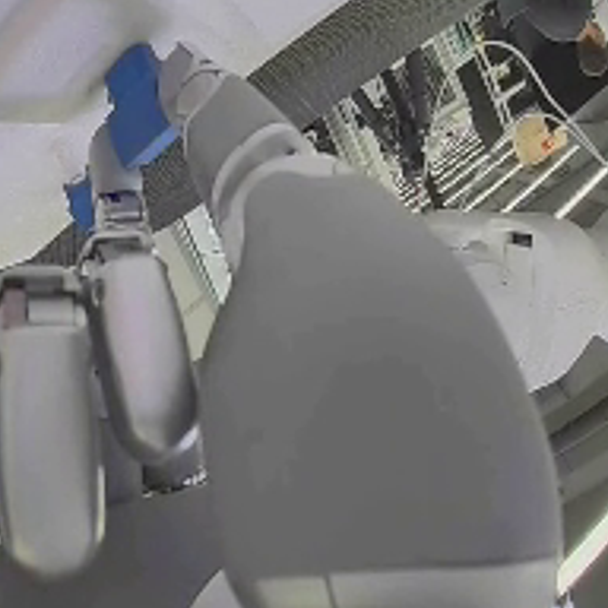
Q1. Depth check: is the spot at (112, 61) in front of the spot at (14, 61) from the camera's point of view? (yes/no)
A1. no

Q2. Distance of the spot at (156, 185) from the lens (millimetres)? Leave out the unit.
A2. 348

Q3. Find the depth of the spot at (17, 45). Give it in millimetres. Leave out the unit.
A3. 83

